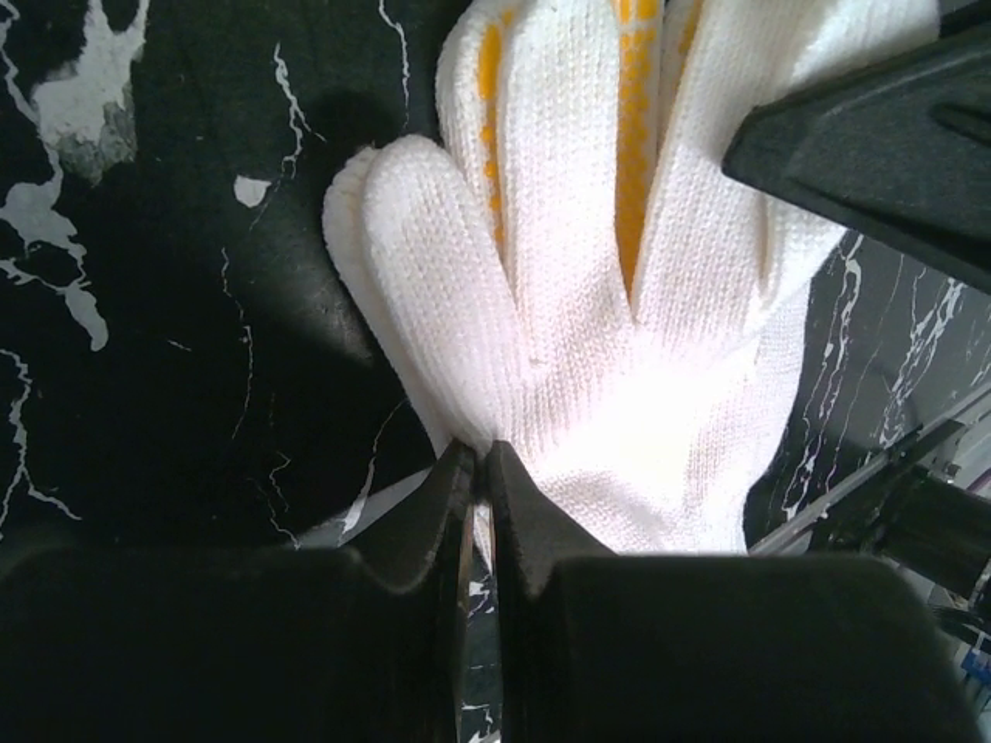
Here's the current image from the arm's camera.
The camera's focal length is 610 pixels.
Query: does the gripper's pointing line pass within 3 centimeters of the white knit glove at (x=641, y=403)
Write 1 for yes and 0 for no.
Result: 0
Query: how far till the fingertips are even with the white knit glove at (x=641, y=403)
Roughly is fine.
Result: 0.02 meters more.
